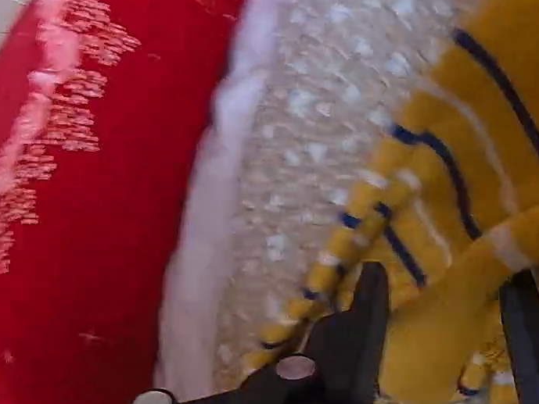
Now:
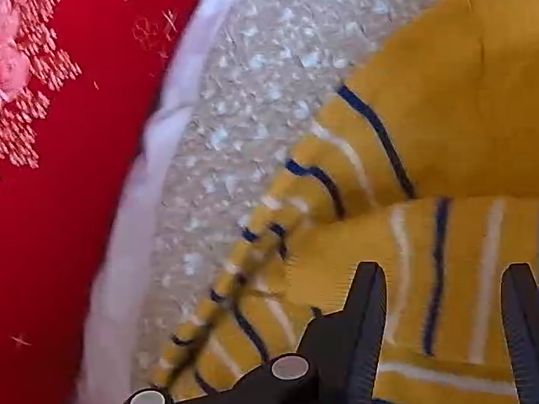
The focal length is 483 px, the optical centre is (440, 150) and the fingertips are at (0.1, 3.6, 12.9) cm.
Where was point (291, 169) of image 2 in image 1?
[398, 137]
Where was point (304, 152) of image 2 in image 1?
[413, 116]
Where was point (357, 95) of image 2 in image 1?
[471, 45]
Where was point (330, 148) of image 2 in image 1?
[445, 110]
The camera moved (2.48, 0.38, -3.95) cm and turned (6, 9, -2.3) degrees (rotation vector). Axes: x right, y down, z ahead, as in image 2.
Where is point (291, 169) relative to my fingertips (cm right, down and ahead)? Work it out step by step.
Same point in image 1: (398, 137)
Lens distortion: too large to triangulate
Depth ≈ 24.4 cm
Right of the camera ≈ -7.8 cm
Down from the camera ≈ 1.0 cm
Offset = (right, down, depth) - fingertips = (-7.8, 1.0, 24.4) - (0.1, 3.6, 12.9) = (-7.9, -2.6, 11.5) cm
Is that point where the fingertips would close? no
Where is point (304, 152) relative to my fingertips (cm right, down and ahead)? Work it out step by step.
Same point in image 1: (413, 116)
Lens distortion: too large to triangulate
Depth ≈ 24.3 cm
Right of the camera ≈ -7.0 cm
Down from the camera ≈ 0.1 cm
Offset = (right, down, depth) - fingertips = (-7.0, 0.1, 24.3) - (0.1, 3.6, 12.9) = (-7.1, -3.5, 11.4) cm
Is that point where the fingertips would close? no
